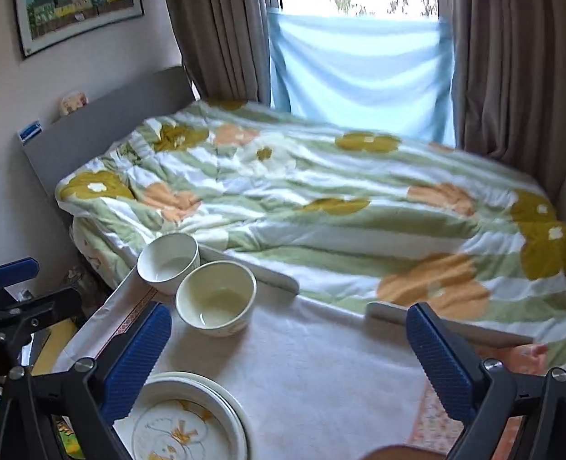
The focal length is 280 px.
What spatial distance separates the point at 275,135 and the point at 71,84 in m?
1.208

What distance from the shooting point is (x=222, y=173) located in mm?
1124

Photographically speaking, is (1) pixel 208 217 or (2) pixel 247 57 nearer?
(1) pixel 208 217

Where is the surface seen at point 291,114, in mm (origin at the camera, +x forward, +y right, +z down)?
(1575, 49, -685)

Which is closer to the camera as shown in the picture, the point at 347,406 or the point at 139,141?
the point at 347,406

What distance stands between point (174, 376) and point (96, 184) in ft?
3.090

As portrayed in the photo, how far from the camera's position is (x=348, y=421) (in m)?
0.294

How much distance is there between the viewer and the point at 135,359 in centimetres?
8.1

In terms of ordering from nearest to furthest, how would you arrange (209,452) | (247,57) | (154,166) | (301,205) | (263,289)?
1. (209,452)
2. (263,289)
3. (301,205)
4. (154,166)
5. (247,57)

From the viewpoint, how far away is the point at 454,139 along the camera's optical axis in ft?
4.359

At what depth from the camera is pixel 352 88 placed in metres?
1.488

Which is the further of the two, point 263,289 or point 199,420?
point 263,289

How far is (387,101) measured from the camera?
57.10 inches

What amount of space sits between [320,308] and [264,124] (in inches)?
48.66

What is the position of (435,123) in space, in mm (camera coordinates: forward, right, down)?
(1380, 888, -622)

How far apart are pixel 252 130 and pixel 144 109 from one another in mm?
741

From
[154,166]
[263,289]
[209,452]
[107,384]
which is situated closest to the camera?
[107,384]

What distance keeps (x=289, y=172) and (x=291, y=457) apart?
0.968 meters

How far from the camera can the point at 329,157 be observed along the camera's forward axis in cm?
112.4

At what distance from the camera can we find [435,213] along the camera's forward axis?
71.7cm

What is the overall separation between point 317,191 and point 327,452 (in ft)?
2.653

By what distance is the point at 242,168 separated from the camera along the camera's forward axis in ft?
3.703

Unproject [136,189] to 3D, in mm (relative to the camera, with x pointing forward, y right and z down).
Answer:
(1034, -601, -166)
